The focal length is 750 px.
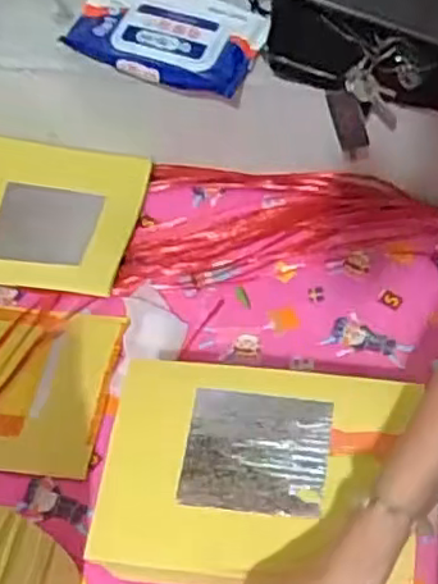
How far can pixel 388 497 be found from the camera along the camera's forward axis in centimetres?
38.6

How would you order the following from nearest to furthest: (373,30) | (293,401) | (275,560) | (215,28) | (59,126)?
(275,560), (293,401), (373,30), (215,28), (59,126)

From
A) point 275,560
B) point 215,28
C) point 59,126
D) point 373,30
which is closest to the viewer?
point 275,560

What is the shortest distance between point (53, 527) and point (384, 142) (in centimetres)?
45.1

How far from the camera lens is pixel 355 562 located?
38.0 cm

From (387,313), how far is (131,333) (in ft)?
0.793

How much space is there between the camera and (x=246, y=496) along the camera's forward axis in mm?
524

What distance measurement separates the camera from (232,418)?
55.3 centimetres

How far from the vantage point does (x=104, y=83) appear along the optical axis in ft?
2.377

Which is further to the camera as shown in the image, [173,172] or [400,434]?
[173,172]

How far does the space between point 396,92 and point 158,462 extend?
1.188ft

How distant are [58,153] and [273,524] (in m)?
0.474

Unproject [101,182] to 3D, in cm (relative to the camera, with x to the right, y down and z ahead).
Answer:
(-12.0, -11.1, 82.2)

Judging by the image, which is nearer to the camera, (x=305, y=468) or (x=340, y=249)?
(x=305, y=468)

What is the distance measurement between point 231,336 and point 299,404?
17.0cm

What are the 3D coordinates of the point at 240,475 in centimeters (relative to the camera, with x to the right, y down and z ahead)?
(1.5, 13.3, 53.2)

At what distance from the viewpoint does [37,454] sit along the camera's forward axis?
691 millimetres

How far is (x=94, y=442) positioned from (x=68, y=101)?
1.074ft

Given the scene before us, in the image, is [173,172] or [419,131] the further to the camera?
[173,172]

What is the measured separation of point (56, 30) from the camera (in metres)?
0.760

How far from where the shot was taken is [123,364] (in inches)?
27.64

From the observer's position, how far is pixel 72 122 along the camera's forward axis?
0.789 metres

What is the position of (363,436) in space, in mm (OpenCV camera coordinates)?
(105, 106, 534)
